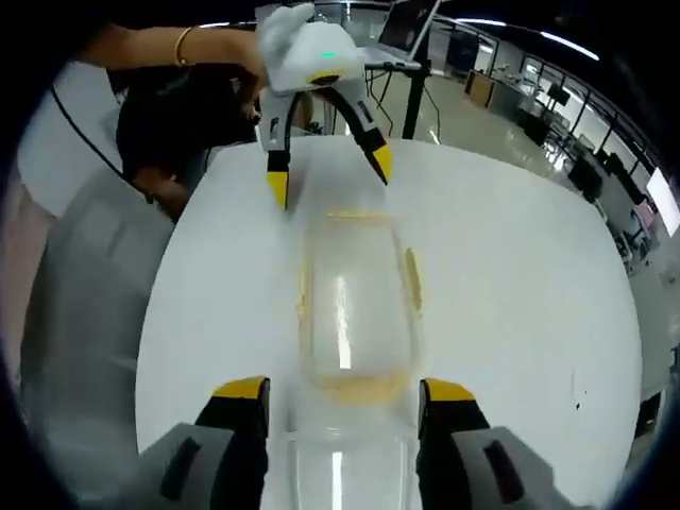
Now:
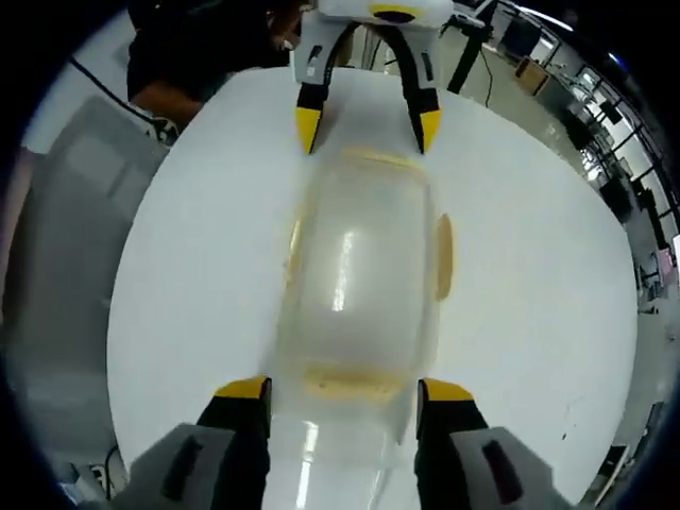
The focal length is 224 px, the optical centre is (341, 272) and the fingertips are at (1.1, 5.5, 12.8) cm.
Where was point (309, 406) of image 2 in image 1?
[330, 406]
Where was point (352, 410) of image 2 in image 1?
[366, 404]
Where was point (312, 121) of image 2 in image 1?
[282, 182]
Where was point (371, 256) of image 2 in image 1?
[359, 291]
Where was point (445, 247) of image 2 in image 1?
[415, 273]
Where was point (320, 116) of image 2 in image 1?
[287, 177]
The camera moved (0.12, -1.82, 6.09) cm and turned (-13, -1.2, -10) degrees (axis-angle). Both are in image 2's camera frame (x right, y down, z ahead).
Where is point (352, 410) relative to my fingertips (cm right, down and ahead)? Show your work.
Same point in image 1: (366, 404)
Lens distortion: significant, but it mostly cancels in the depth
Without the rotation = (366, 404) rotated by (13, 1.2, 10) degrees = (351, 345)
Shift in y = 345 - 410 = -65 px
Pixels from centre = 345 - 272 = 73 px
Depth = (focal length * move down - pixels from centre * move ahead) / shift = (224 * (-1.82) - 73 * 6.09) / (-65) = (-407.68 - 444.57) / (-65) = -852.25 / (-65) = 13.1 cm
Right of the camera ~ 0.7 cm
Down from the camera ~ 9.4 cm
Offset = (right, down, depth) - fingertips = (0.7, 9.4, 13.1) - (1.1, 5.5, 12.8) = (-0.4, 3.9, 0.3) cm
Is that point where the fingertips would close? no
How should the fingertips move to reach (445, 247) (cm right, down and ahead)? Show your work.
Same point in image 1: (415, 273)
Lens distortion: too large to triangulate
Depth by eye ~ 17.1 cm
Right of the camera ~ 8.6 cm
Down from the camera ~ -2.1 cm
Offset = (right, down, depth) - fingertips = (8.6, -2.1, 17.1) - (1.1, 5.5, 12.8) = (7.5, -7.6, 4.3) cm
Is that point where the fingertips would close? no
